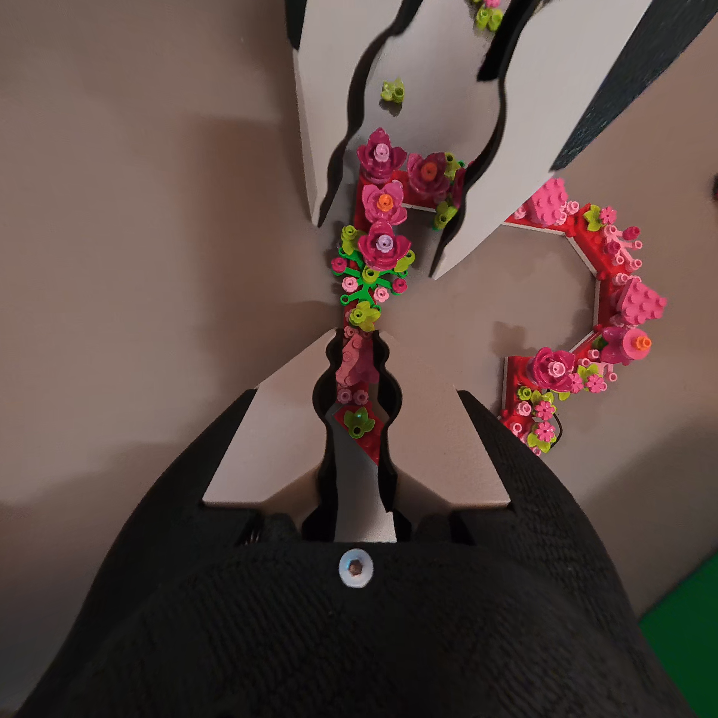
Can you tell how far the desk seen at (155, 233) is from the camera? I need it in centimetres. 15.7 centimetres, roughly.
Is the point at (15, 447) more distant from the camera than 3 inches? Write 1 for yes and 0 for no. 1
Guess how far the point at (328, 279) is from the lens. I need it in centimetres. Roughly 16.6 centimetres from the viewpoint.
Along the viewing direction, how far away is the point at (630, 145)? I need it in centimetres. Approximately 19.2 centimetres.
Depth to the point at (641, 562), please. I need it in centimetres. 17.6 centimetres or so.
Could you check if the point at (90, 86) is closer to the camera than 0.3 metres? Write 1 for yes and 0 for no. 1
